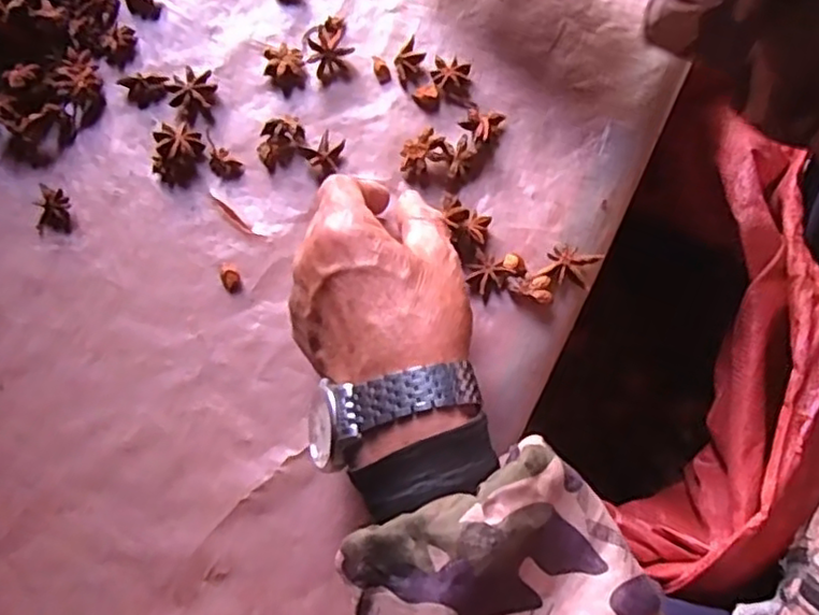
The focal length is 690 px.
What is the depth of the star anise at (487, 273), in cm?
37.9
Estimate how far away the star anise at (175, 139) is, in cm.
40.0
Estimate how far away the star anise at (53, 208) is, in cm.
38.9
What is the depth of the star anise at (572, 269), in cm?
37.9
